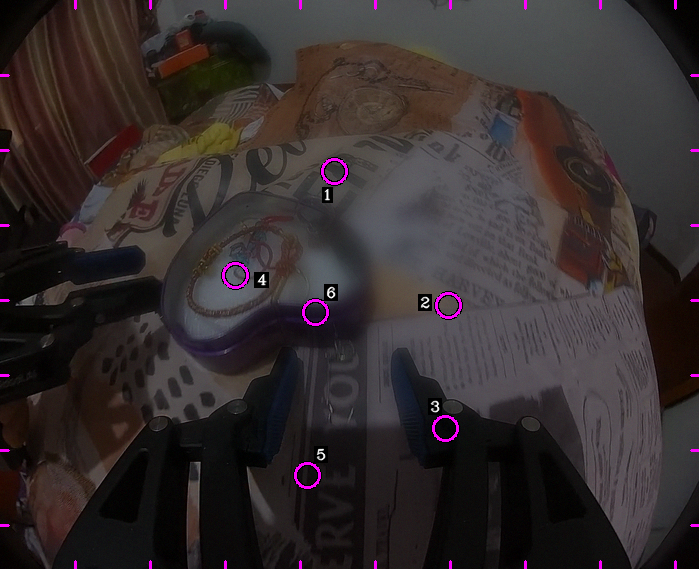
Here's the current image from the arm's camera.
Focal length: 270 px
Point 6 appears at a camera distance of 0.112 m.
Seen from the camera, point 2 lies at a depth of 0.140 m.
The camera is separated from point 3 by 0.070 m.
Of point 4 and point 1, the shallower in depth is point 4.
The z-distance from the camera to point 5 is 0.093 m.
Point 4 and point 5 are 0.102 m apart.
